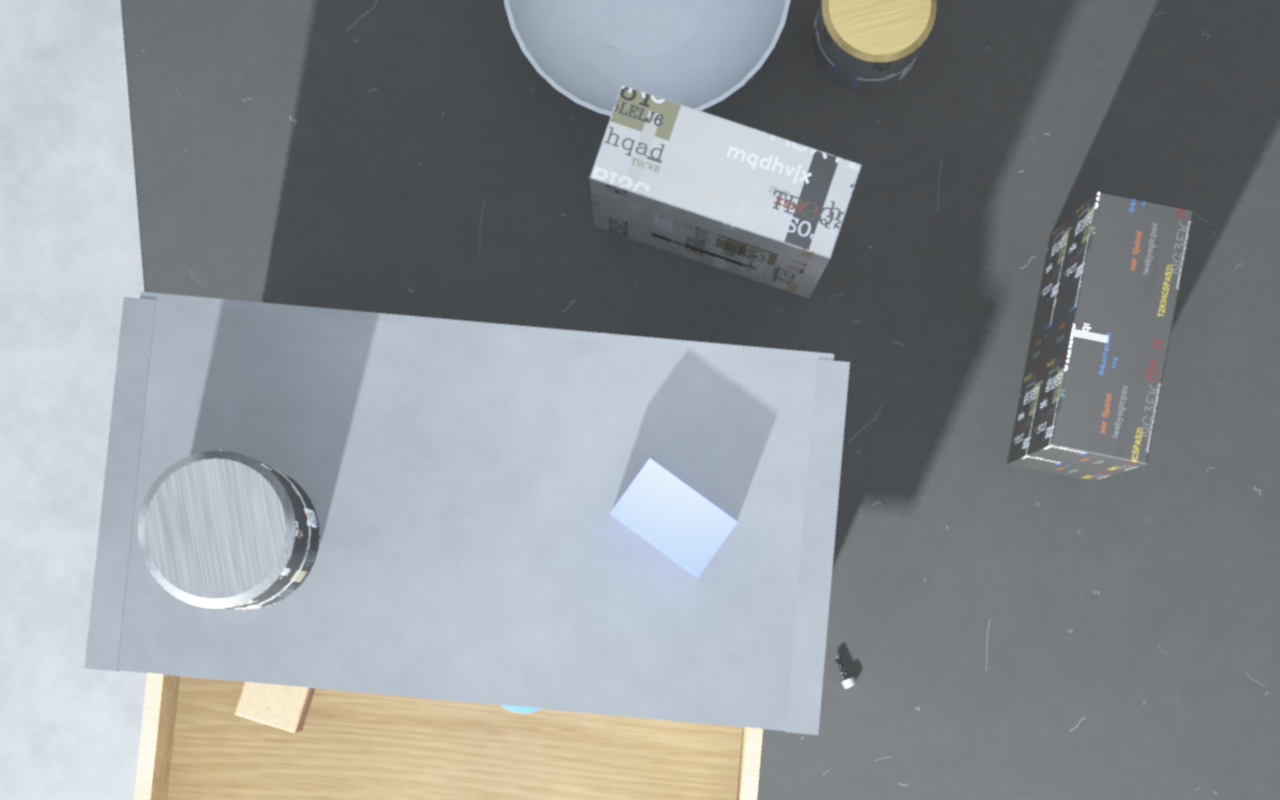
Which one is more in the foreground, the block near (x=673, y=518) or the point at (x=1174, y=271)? The block near (x=673, y=518)
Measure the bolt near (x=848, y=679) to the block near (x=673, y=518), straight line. 0.50 m
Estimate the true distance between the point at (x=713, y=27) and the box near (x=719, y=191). 0.25 m
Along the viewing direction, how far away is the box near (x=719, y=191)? 1.68 m
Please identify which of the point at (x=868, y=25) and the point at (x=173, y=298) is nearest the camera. The point at (x=173, y=298)
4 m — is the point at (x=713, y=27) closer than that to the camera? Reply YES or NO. YES
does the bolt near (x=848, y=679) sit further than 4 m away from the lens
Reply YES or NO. NO
